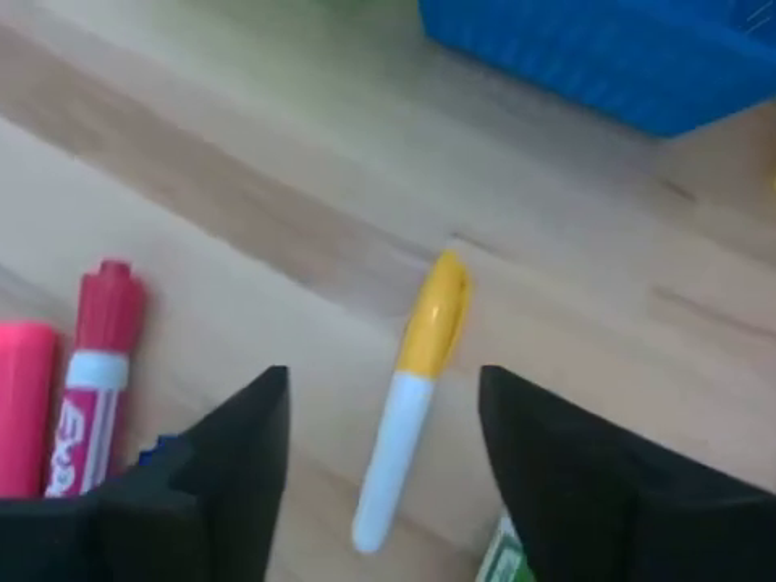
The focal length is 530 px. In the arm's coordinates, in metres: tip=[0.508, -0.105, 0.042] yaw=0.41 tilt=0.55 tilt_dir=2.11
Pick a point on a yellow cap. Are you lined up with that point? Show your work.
Yellow cap: pixel (434, 322)
Spot straight below the gripper: (383, 384)
Error right in the image ≈ 0.015 m
Error up in the image ≈ 0.019 m
Image right, in the arm's axes = (cos(yaw), sin(yaw)) = (cos(0.41), sin(0.41)) = (0.917, 0.399)
Image up, in the arm's axes = (-sin(yaw), cos(yaw)) = (-0.399, 0.917)
Move = error right × image right + error up × image up = 0.015 × (0.917, 0.399) + 0.019 × (-0.399, 0.917) = (0.006, 0.023) m
New position = tip + move = (0.508, -0.105) + (0.006, 0.023) = (0.514, -0.082) m
Length of the move = √(0.006² + 0.023²) = 0.024 m
Lined up (within 0.02 m)? 0.024 ≥ 0.02, so no
